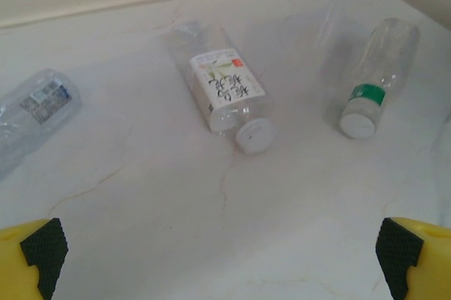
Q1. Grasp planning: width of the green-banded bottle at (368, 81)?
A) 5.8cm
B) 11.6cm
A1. A) 5.8cm

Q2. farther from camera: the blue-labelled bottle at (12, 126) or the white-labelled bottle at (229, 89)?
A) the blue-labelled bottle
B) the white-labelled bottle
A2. B) the white-labelled bottle

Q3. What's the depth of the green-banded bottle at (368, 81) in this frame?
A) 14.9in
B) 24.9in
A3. A) 14.9in

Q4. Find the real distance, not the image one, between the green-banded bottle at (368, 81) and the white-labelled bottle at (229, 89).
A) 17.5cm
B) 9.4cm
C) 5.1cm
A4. A) 17.5cm

